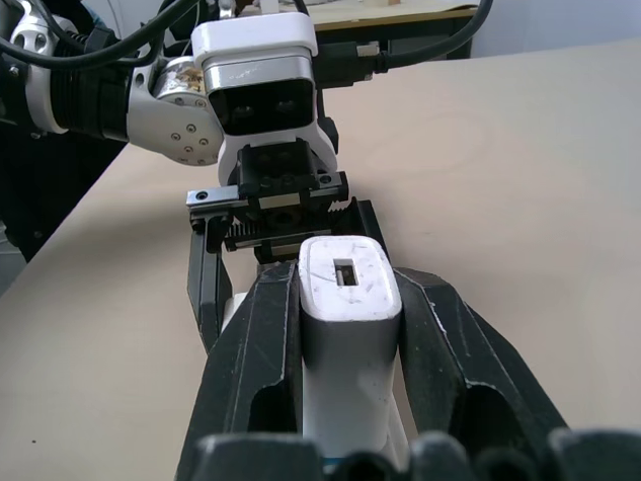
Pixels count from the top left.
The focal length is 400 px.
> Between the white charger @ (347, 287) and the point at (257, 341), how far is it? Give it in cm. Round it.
3 cm.
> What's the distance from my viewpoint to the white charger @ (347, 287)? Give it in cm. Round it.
9 cm.
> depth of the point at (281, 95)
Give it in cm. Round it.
15 cm.
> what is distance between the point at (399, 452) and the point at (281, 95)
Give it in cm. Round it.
13 cm.
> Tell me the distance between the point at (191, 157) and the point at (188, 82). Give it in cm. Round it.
5 cm.
